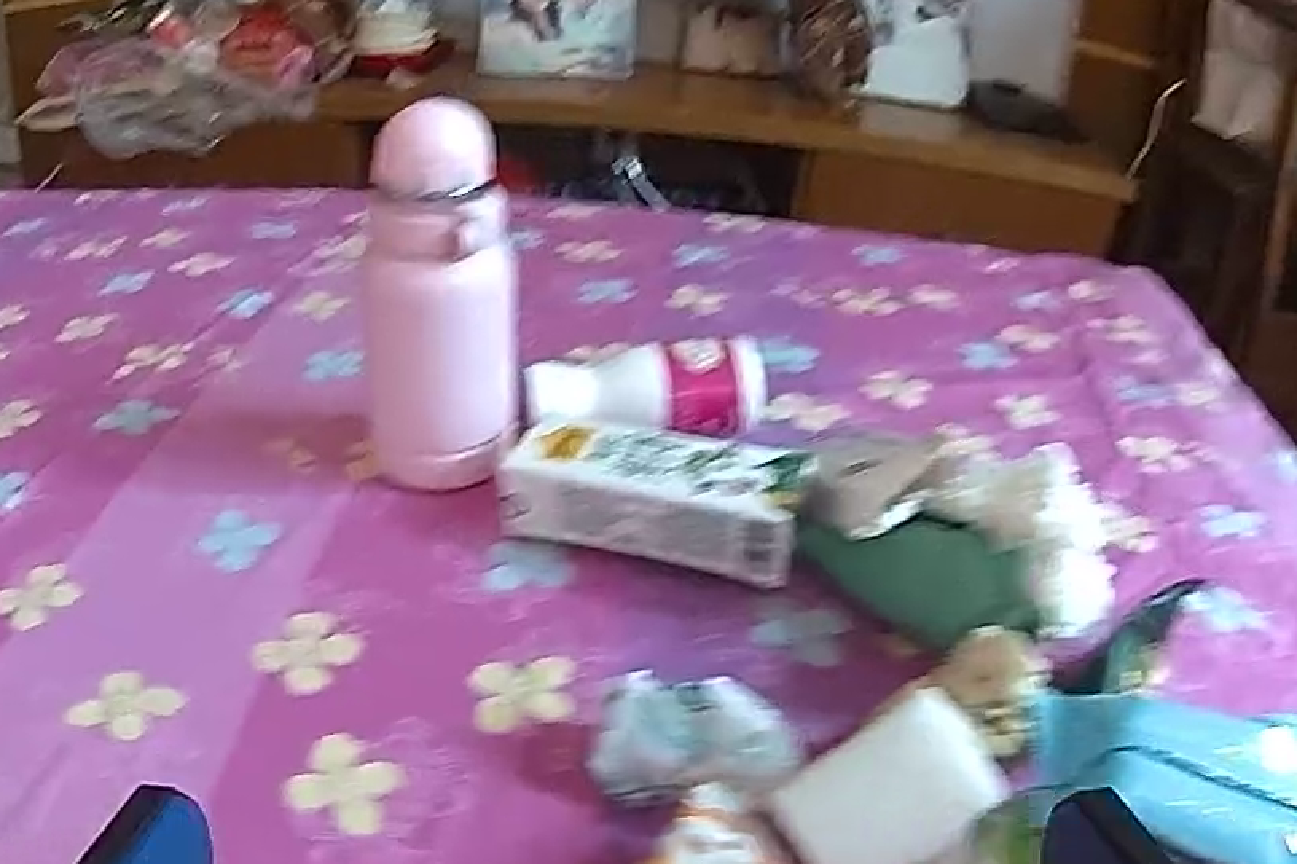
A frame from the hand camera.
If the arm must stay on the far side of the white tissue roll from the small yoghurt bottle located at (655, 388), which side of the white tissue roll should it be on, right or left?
Right.

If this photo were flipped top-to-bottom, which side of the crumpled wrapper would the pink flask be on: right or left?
Left.

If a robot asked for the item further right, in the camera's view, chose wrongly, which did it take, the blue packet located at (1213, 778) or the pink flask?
The pink flask.

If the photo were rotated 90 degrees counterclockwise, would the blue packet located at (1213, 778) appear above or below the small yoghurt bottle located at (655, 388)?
Above.

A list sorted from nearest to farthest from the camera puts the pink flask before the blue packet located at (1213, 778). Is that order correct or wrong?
Wrong.

